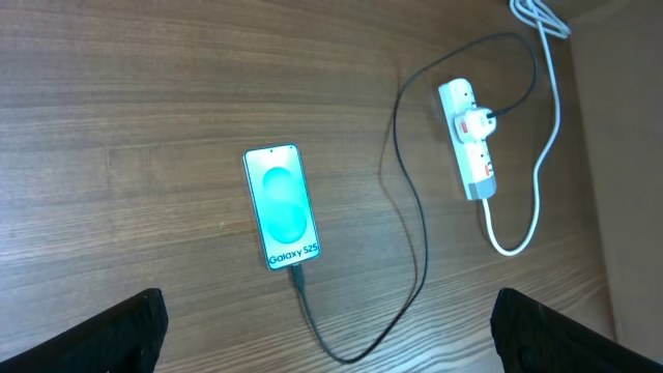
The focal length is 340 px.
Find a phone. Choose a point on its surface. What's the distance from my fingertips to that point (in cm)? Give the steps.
Where the fingertips would meet: at (328, 306), depth: about 9.5 cm
Phone: at (272, 164), depth: about 41.4 cm
Ahead = object depth - fingertip depth = 41.4 - 9.5 = 31.9 cm
Right of the fingertips: about -7.2 cm
Down from the fingertips: about -6.2 cm
Straight-line distance = sqrt(ahead^2 + right^2 + down^2) = sqrt(31.9^2 + (-7.2)^2 + (-6.2)^2) = 33.3 cm
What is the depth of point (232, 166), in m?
0.399
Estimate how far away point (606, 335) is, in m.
0.754
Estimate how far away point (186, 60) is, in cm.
38.9
